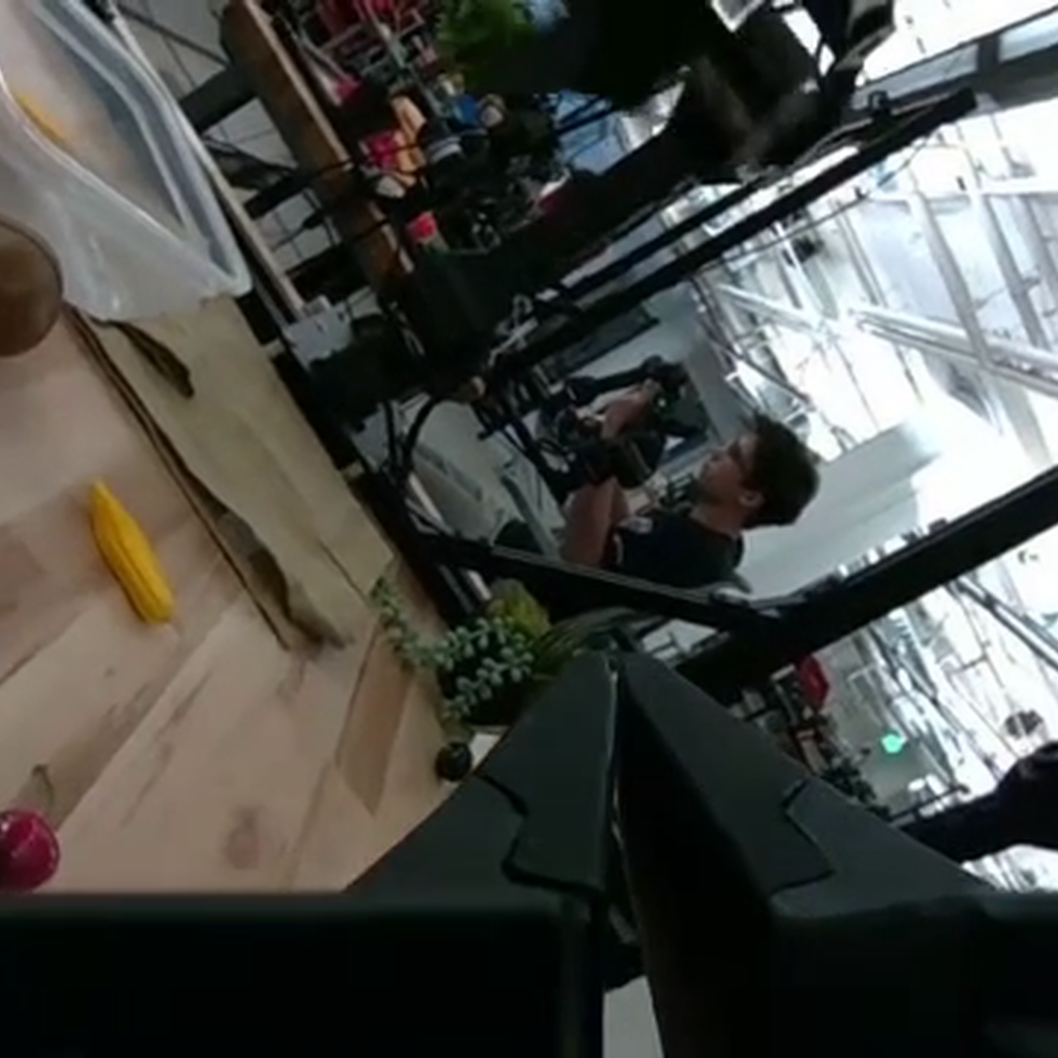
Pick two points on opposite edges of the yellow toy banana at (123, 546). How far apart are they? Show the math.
Real size ≈ 6.1 cm
Edge pixels: (91, 492), (167, 618)
Apparent size = √((167 − 91)² + (618 − 492)²) = 147 px
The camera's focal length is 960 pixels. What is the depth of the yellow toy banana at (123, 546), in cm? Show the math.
Distance = focal length × real size ÷ apparent size = 960 × 6.1 ÷ 147 = 39.8 cm
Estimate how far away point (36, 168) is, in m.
0.375
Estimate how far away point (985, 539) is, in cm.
74.8
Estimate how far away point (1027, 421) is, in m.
4.170
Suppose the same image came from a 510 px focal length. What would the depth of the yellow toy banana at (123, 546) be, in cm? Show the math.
Distance = focal length × real size ÷ apparent size = 510 × 6.1 ÷ 147 = 21.2 cm
